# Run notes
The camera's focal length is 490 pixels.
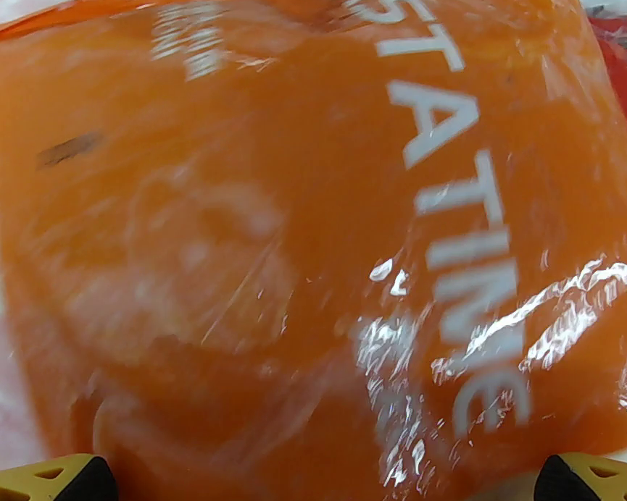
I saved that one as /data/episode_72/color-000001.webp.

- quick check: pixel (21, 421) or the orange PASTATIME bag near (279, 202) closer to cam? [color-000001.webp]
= orange PASTATIME bag near (279, 202)
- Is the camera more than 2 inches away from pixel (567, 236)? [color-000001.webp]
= yes
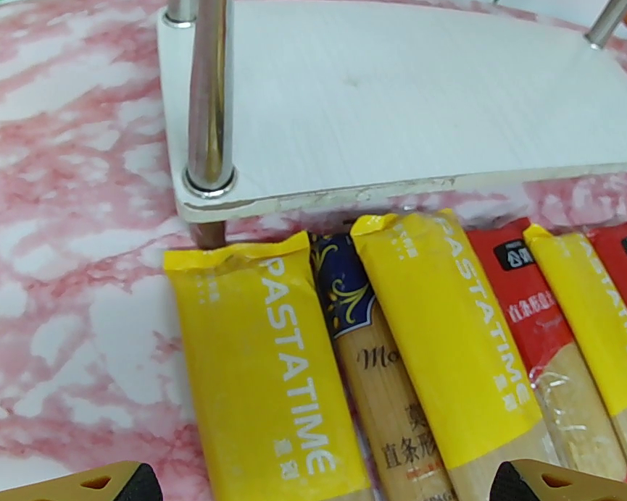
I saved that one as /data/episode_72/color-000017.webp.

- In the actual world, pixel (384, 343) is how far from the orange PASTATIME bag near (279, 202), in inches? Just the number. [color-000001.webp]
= 1.2
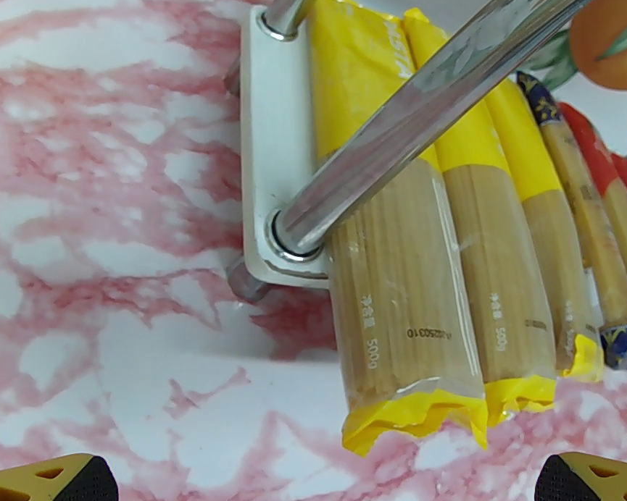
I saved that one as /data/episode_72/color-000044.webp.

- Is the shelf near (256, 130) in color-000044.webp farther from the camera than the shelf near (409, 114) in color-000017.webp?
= no
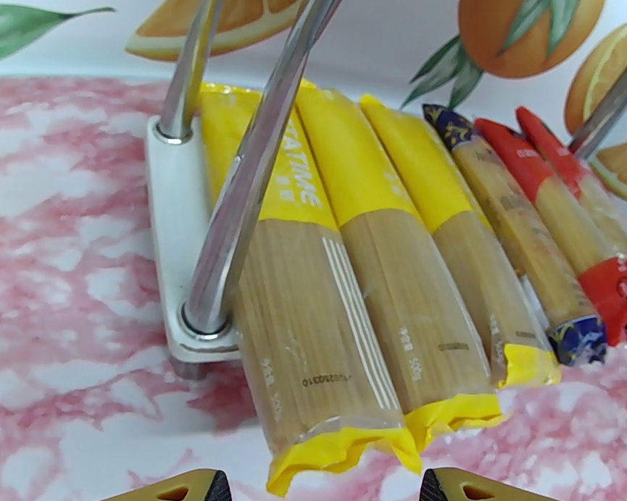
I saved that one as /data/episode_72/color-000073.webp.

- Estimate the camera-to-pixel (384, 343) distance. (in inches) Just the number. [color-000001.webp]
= 3.3
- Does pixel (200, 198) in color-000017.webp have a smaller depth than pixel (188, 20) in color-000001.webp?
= no
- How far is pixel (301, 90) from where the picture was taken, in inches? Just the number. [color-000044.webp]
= 11.3
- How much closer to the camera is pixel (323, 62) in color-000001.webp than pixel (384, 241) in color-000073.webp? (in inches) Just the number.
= 8.4
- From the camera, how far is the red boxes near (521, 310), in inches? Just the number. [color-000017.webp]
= 11.9
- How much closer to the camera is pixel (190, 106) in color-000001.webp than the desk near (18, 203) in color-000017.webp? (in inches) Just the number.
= 8.4
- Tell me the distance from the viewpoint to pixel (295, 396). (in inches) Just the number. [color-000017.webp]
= 10.1
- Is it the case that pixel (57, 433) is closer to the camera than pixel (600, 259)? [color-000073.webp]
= yes
